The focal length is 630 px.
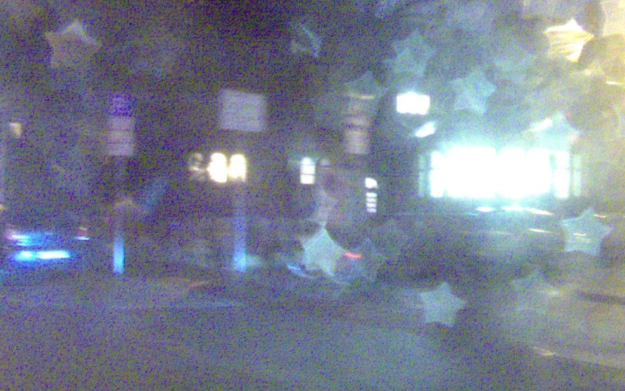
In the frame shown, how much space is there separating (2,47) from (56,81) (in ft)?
30.5

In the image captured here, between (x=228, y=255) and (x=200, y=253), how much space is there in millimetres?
895

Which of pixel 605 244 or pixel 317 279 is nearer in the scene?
pixel 317 279

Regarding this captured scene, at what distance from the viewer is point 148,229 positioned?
15.1 metres

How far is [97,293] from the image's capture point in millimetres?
10440

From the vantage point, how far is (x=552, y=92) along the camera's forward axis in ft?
132

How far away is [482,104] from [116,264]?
24.9 meters

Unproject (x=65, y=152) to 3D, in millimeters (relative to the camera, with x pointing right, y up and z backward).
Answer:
(-11198, 1913, -29867)

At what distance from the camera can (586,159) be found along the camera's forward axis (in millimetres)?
32679

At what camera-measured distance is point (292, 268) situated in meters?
14.0

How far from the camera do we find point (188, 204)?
28.9m

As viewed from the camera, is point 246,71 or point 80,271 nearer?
point 80,271

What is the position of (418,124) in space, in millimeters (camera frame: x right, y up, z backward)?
(6510, 4225, -38310)

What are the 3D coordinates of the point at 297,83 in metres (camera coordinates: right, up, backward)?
(-0.39, 3.19, -18.70)

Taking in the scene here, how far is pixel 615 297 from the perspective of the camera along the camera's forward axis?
10.4 m

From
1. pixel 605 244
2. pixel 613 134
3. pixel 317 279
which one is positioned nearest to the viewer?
pixel 317 279

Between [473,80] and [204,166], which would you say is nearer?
[204,166]

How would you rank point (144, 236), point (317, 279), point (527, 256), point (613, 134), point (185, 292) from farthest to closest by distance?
point (613, 134)
point (144, 236)
point (527, 256)
point (317, 279)
point (185, 292)

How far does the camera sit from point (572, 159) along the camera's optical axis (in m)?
31.7

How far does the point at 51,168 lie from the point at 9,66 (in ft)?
25.0

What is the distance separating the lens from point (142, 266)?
14611mm

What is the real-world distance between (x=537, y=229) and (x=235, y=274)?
20.8ft

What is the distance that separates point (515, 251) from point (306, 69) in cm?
899
